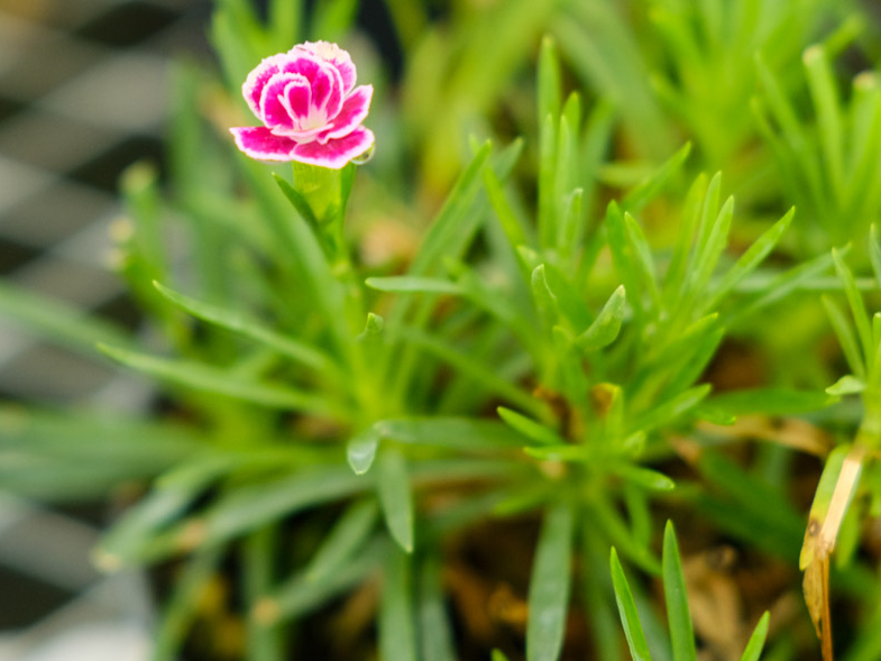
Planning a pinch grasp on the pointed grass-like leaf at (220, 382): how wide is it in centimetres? Best guess: 0.4 cm.
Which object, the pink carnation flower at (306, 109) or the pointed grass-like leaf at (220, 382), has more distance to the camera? The pointed grass-like leaf is further.
